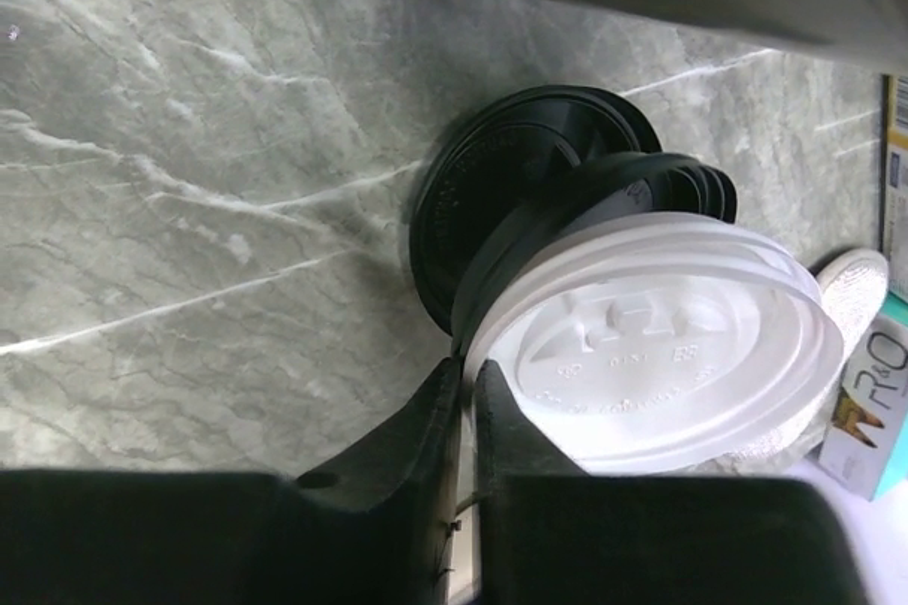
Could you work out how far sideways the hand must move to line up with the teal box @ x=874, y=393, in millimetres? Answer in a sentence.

Laterally, the teal box @ x=874, y=393 lies away from the gripper tips by 269 millimetres right.

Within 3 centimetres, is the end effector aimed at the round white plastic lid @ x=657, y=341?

no

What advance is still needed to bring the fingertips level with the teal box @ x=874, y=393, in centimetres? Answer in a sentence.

In the gripper's forward direction, the gap from the tips to the teal box @ x=874, y=393 measures 12.7 centimetres.

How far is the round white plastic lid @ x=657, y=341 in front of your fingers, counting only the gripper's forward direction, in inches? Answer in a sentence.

Measured along the approach axis, the fingertips are short of the round white plastic lid @ x=657, y=341 by 0.7 inches.

